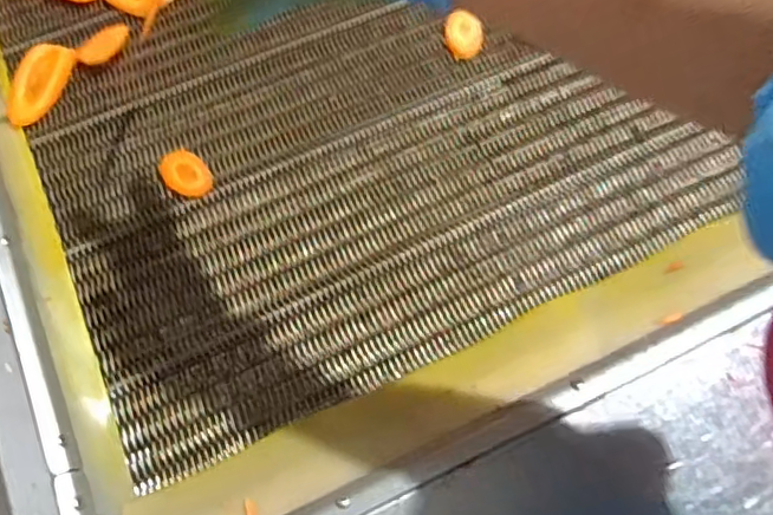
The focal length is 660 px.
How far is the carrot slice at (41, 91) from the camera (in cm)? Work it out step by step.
Edge pixels: (56, 43), (17, 128)
Physical size: about 8.0 cm
Size in pixels = sqrt((56 - 17)^2 + (128 - 43)^2) = 94 px
Depth = focal length * physical size / size in pixels = 660 * 8.0 / 94 = 56.2 cm
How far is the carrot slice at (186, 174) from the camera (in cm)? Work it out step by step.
Edge pixels: (158, 174), (212, 174)
Physical size: about 4.4 cm
Size in pixels = 212 - 158 = 54 px
Depth = focal length * physical size / size in pixels = 660 * 4.4 / 54 = 53.8 cm
